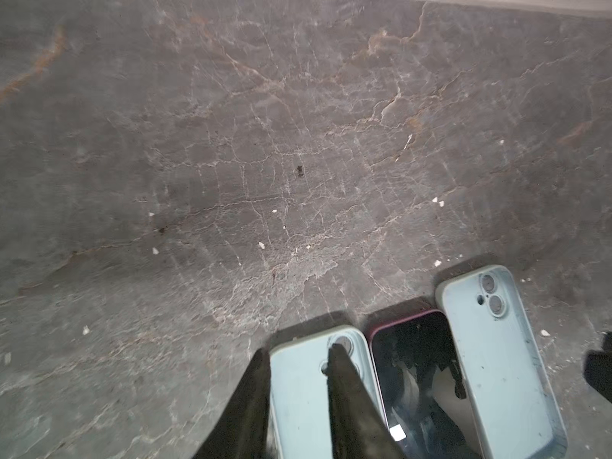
Between the surface at 374,121 and the surface at 320,250, the nearer to the camera turns out to be the surface at 320,250.
The depth at the surface at 49,149 is 6.6 inches.
Checking the surface at 230,144 against the surface at 117,215, the one with less depth is the surface at 117,215.
Between the surface at 370,386 and the surface at 117,215, the distance is 8.3 inches.
The camera sees the surface at 370,386 at a depth of 7.5 inches.
